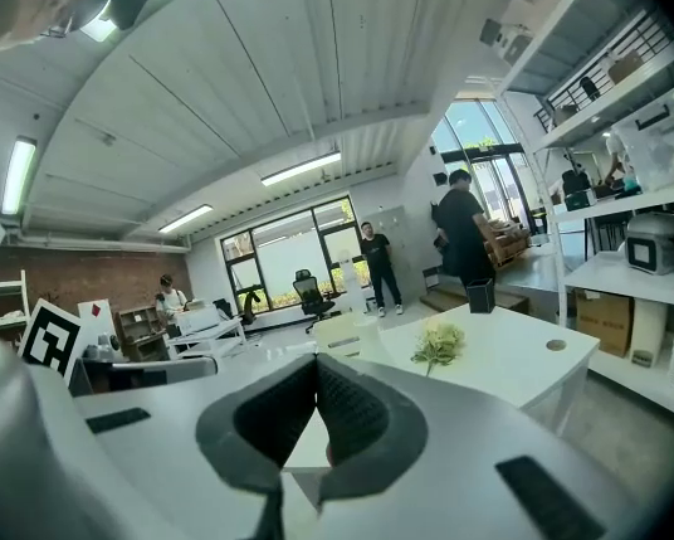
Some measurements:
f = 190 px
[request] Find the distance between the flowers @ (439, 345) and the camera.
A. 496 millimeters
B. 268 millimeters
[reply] A. 496 millimeters
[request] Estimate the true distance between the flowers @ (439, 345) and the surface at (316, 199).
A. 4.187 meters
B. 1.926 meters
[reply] A. 4.187 meters
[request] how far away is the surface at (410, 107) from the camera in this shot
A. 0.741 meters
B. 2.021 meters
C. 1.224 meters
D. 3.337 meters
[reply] B. 2.021 meters
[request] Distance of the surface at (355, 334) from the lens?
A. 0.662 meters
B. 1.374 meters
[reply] A. 0.662 meters
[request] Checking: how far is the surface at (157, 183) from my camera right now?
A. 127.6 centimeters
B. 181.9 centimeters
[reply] B. 181.9 centimeters
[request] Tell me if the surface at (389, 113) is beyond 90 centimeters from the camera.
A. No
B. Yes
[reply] B. Yes
